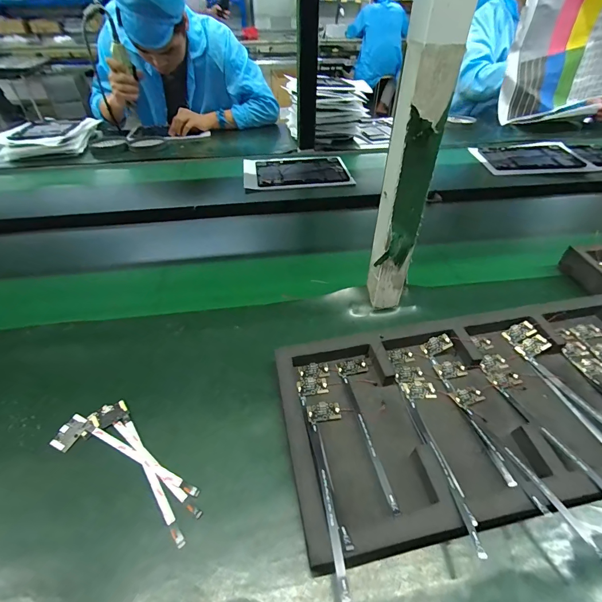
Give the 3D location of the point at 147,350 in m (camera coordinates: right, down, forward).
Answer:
(-0.209, 0.067, 0.453)

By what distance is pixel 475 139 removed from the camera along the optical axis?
1.27 meters

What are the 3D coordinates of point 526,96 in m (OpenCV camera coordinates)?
(0.249, -0.226, 0.368)

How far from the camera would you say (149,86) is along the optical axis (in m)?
1.27

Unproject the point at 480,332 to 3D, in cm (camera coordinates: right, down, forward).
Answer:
(24.8, 4.3, 46.0)

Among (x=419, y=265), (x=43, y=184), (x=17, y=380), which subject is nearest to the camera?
(x=17, y=380)

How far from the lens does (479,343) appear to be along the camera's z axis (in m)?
0.45

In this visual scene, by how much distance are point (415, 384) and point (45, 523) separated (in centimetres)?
40.9

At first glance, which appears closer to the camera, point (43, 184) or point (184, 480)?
point (184, 480)

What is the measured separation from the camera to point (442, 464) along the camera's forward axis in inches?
12.58

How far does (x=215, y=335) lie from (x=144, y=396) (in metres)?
0.12

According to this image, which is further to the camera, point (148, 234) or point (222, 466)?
point (148, 234)

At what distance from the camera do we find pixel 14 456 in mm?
353

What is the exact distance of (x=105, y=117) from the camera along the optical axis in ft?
4.24

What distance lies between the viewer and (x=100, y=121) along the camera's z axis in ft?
4.17

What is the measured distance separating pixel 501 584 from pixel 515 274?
0.46 m

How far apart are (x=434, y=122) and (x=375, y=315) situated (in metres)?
0.26

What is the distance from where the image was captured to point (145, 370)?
434 mm

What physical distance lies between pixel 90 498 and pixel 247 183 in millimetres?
735

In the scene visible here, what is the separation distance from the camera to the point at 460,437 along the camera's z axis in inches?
14.25

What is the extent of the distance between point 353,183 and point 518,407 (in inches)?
25.79

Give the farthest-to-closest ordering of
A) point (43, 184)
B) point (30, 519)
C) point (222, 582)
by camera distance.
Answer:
point (43, 184) → point (30, 519) → point (222, 582)

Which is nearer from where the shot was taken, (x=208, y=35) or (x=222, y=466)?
(x=222, y=466)
